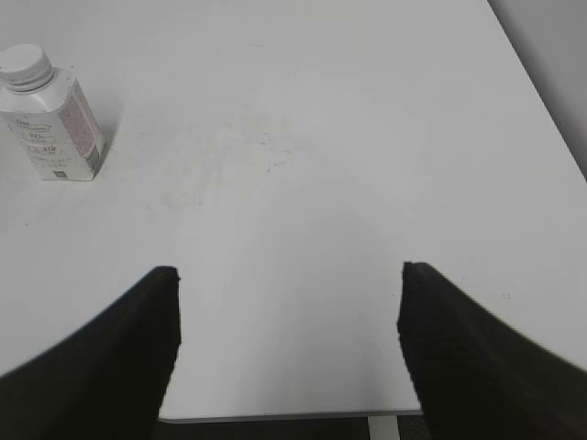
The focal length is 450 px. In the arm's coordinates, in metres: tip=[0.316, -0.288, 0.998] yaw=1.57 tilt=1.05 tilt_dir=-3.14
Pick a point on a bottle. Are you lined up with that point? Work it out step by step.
Bottle: pixel (56, 125)
Spot straight below the gripper: below the image
Gap right in the image ≈ -0.196 m
Gap up in the image ≈ 0.235 m
Image right, in the arm's axes = (cos(yaw), sin(yaw)) = (cos(1.57), sin(1.57)) = (0.001, 1.000)
Image up, in the arm's axes = (-sin(yaw), cos(yaw)) = (-1.000, 0.001)
Move = gap right × image right + gap up × image up = -0.196 × (0.001, 1.000) + 0.235 × (-1.000, 0.001) = (-0.235, -0.196) m
Goal = tip + move = (0.316, -0.288) + (-0.235, -0.196) = (0.081, -0.484) m
Length of the move = √((-0.235)² + (-0.196)²) = 0.306 m
Lined up (within 0.02 m)? 0.306 ≥ 0.02, so no
